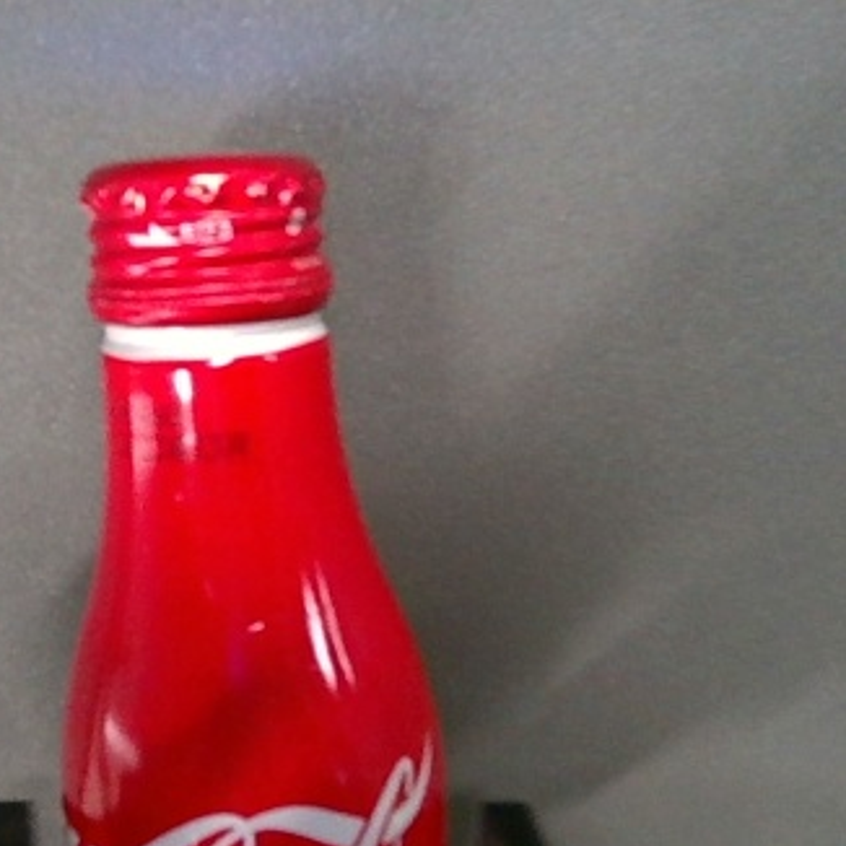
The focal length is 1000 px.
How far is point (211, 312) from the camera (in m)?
0.11
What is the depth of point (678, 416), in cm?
15.2
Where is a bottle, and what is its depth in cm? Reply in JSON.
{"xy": [245, 650], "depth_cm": 10.6}
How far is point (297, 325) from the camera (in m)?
0.11
